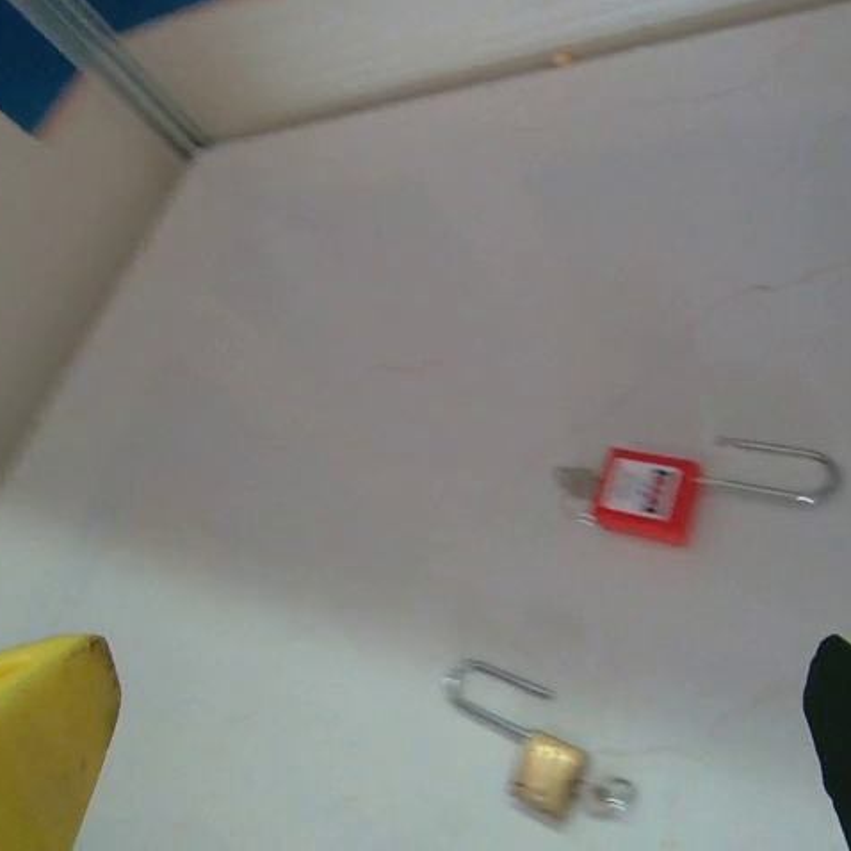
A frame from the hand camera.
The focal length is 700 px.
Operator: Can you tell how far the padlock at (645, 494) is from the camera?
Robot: In camera coordinates, the padlock at (645, 494) has a depth of 336 millimeters.
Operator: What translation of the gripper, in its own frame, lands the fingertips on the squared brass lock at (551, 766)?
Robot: Relative to the jaws and in their own frame, the squared brass lock at (551, 766) is 40 millimeters right, 200 millimeters down and 137 millimeters forward.
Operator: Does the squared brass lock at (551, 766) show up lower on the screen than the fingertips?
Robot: Yes.
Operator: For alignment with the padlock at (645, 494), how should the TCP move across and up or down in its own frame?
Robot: To center the padlock at (645, 494) on the tool axis, the gripper moves 88 millimeters right and 109 millimeters down.
